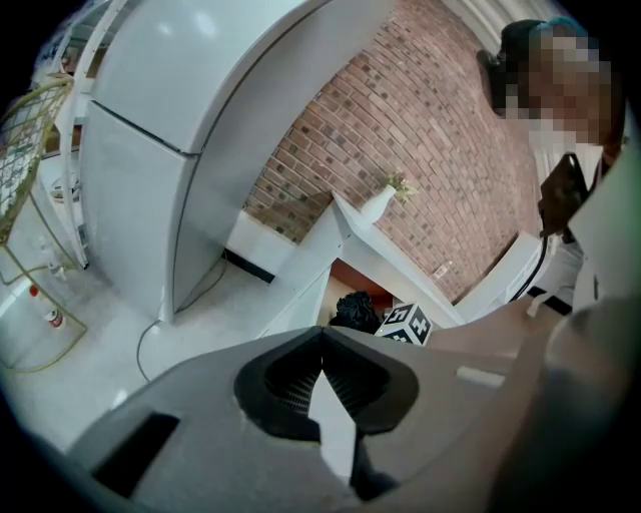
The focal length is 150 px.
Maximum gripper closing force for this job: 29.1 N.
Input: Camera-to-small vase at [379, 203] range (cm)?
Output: 71.2 cm
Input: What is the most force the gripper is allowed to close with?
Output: The gripper may close with at most 29.1 N.
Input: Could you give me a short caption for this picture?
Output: A gripper's wide-angle view of a room with a tall white fridge, a brick-patterned wall and a person at one side.
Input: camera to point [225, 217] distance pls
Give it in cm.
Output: 60.7 cm
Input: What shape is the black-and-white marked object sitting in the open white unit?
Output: It is shaped like a cube.
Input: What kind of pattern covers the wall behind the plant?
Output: A reddish-brown brick pattern
